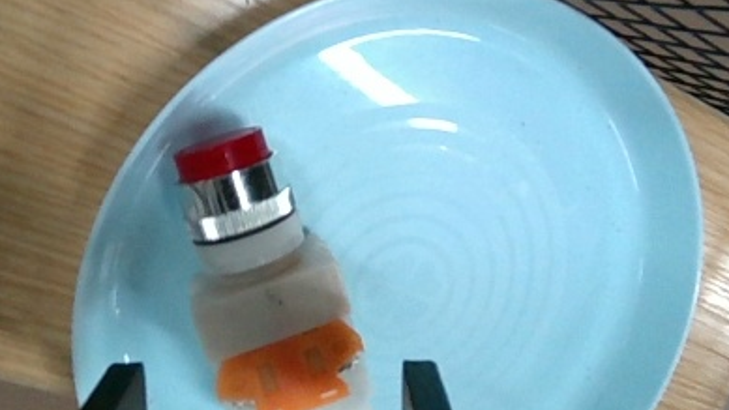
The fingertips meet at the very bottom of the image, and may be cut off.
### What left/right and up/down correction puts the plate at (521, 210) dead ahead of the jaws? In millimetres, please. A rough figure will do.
Right: 72 mm; up: 30 mm

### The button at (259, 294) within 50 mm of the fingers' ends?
Yes

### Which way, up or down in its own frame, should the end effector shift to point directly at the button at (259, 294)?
Up

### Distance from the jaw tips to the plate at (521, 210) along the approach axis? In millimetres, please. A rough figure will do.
61 mm

